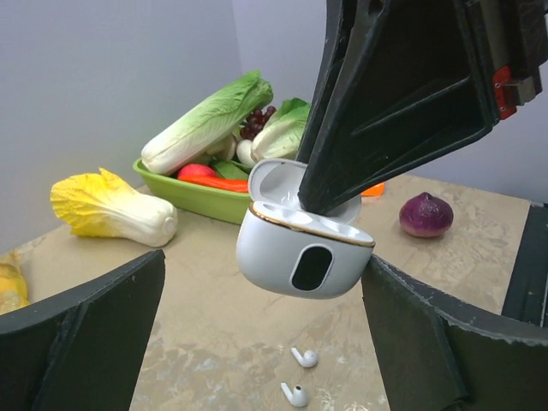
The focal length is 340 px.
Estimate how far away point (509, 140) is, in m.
0.586
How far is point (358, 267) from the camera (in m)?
0.128
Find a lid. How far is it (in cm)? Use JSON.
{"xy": [275, 179], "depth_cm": 14.1}
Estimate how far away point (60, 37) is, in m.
0.562
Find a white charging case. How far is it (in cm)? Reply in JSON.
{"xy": [294, 252], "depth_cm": 11.8}
